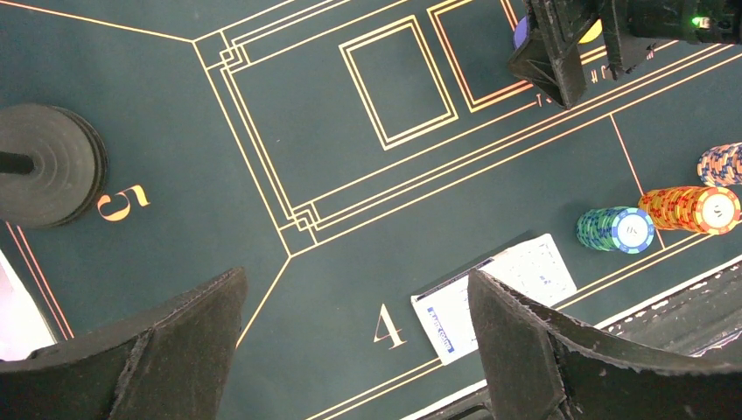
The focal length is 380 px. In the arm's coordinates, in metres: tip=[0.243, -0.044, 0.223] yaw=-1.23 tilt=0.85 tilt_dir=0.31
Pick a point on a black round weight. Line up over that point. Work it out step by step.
Black round weight: pixel (47, 196)
Spot straight below the gripper: (356, 241)
Offset right in the image ≈ -0.267 m
Offset up in the image ≈ 0.037 m
Image right, in the arm's axes = (cos(yaw), sin(yaw)) = (cos(-1.23), sin(-1.23)) = (0.334, -0.942)
Image up, in the arm's axes = (-sin(yaw), cos(yaw)) = (0.942, 0.334)
Move = offset right · image right + offset up · image up = -0.267 · (0.334, -0.942) + 0.037 · (0.942, 0.334) = (-0.054, 0.264) m
New position = tip + move = (0.243, -0.044) + (-0.054, 0.264) = (0.189, 0.220) m
Length of the move = √((-0.054)² + 0.264²) = 0.269 m
Lined up to begin with (within 0.02 m)? 0.269 ≥ 0.02, so no
